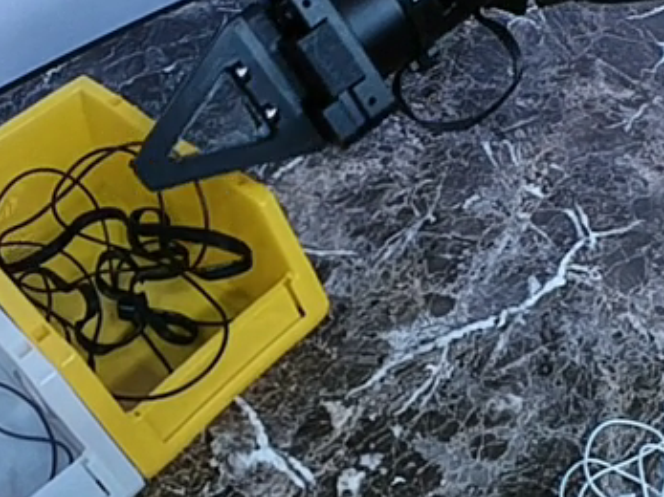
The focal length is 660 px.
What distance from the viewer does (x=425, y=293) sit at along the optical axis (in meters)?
0.36

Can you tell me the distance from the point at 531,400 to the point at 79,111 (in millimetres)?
286

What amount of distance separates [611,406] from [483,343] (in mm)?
79

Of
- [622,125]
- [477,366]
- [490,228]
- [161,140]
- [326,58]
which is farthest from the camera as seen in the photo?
[622,125]

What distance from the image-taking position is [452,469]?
300 mm

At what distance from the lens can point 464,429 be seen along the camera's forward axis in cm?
31.2

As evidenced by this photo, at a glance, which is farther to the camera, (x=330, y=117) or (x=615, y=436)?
(x=615, y=436)

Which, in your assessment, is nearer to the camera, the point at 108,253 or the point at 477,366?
the point at 108,253

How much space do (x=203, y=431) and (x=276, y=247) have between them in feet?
0.31

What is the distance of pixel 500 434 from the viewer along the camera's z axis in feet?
1.02

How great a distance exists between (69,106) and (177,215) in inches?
3.44

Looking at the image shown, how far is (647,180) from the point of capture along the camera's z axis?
1.407 feet

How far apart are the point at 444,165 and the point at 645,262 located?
14.5 centimetres

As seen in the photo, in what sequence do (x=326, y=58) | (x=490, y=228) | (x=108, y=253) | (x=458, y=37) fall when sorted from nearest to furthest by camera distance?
(x=326, y=58) < (x=108, y=253) < (x=490, y=228) < (x=458, y=37)

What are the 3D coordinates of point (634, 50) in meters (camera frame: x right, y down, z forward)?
(0.275, -0.167, 0.529)

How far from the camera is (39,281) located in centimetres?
31.6

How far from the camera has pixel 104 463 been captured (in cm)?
24.2

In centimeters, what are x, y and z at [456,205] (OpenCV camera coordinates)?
(7.7, -2.6, 40.2)

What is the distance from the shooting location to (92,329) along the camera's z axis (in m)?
0.32

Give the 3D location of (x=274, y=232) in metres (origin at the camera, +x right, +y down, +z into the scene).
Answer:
(-0.026, -0.007, 0.295)

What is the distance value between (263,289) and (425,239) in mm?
111

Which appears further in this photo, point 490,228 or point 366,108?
point 490,228

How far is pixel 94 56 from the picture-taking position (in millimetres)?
471
